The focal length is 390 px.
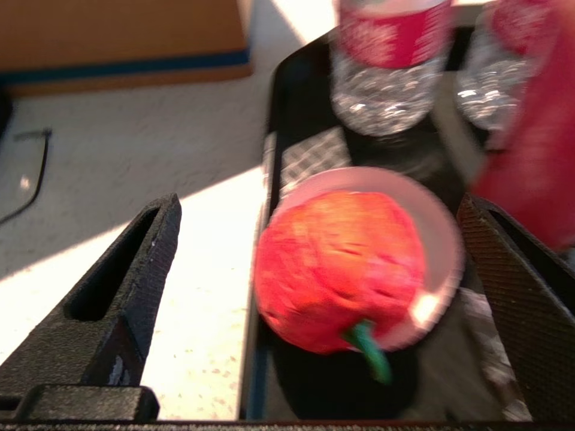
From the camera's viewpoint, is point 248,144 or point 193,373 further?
point 248,144

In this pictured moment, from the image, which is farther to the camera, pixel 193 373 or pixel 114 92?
pixel 114 92

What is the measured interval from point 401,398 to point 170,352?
13.7 centimetres

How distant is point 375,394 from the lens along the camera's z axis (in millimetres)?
212

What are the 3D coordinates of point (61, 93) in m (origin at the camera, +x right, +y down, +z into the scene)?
(-0.202, -0.109, 0.345)

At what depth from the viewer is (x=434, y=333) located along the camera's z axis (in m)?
0.222

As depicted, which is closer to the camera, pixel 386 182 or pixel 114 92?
pixel 386 182

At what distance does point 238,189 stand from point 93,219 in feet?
0.354

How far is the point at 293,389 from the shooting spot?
0.717 feet

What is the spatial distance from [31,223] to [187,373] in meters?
0.167

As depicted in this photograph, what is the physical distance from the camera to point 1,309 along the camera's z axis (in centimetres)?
25.4

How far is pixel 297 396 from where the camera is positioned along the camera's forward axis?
21.7cm

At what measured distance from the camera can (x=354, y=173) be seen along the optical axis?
25.5cm

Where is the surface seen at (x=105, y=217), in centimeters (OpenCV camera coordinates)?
(-13.4, 0.2, 28.3)

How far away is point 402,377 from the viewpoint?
214 millimetres

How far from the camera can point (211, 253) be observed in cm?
26.5

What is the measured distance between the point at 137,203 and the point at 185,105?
0.101 meters
